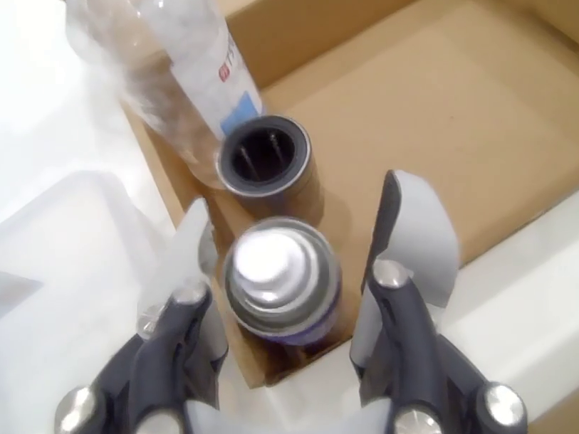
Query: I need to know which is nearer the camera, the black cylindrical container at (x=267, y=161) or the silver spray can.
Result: the silver spray can
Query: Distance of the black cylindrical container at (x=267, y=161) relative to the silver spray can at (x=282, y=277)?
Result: 9.7 cm
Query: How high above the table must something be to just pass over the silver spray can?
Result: 11.4 cm
